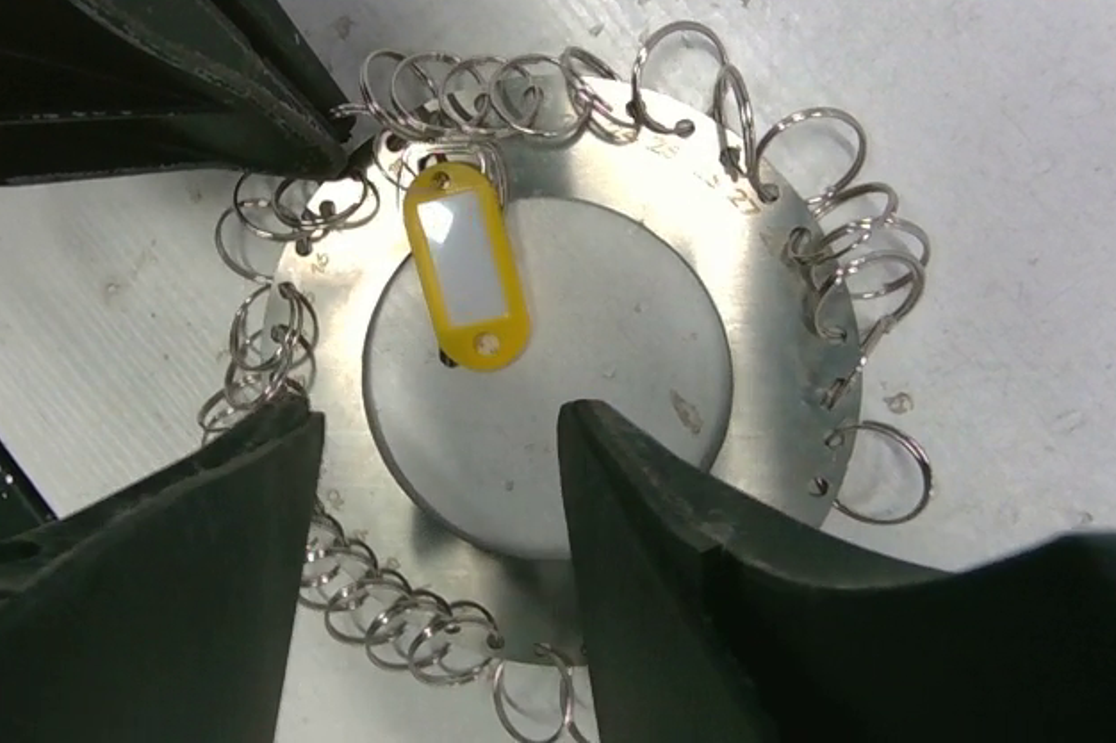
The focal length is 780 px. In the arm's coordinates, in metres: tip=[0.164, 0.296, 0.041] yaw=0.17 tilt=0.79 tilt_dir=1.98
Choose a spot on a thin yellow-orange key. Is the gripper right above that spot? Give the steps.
Thin yellow-orange key: pixel (455, 225)
Where the gripper would land: (476, 374)
Offset right in the image ≈ -0.005 m
Offset up in the image ≈ 0.035 m
Image right, in the arm's axes = (cos(yaw), sin(yaw)) = (cos(0.17), sin(0.17)) = (0.986, 0.169)
Image up, in the arm's axes = (-sin(yaw), cos(yaw)) = (-0.169, 0.986)
Move = offset right · image right + offset up · image up = -0.005 · (0.986, 0.169) + 0.035 · (-0.169, 0.986) = (-0.011, 0.034) m
Goal = tip + move = (0.164, 0.296) + (-0.011, 0.034) = (0.153, 0.330) m
Length of the move = √((-0.011)² + 0.034²) = 0.036 m
Lined up (within 0.02 m)? 0.036 ≥ 0.02, so no
